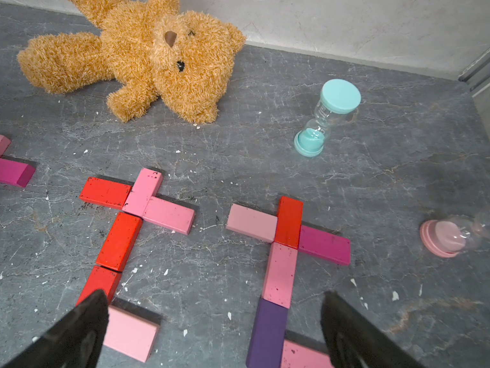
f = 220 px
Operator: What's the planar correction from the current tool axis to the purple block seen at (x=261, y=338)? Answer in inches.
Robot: Right: 1.7 inches, down: 5.8 inches.
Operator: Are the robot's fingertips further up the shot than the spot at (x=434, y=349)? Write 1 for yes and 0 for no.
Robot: 1.
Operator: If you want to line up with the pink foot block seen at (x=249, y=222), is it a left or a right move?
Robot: Right.
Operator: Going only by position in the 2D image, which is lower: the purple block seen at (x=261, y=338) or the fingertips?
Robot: The purple block seen at (x=261, y=338).
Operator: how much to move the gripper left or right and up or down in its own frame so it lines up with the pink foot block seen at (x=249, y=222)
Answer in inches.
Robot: Right: 1.5 inches, down: 3.1 inches.
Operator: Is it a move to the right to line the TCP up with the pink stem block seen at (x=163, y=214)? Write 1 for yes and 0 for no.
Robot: 0
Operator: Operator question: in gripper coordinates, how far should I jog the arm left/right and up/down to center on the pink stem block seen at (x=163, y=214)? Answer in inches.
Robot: Left: 2.8 inches, down: 2.8 inches.
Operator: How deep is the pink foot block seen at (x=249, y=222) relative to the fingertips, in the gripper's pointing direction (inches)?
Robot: 6.1 inches.
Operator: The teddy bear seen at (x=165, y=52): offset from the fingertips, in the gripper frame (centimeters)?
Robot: Left: 6.9 centimeters, up: 9.9 centimeters, forward: 25.0 centimeters.
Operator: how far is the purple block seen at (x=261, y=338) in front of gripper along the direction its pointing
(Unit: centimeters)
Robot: 6.6 centimeters.
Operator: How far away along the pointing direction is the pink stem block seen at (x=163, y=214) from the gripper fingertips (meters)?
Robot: 0.161 meters.
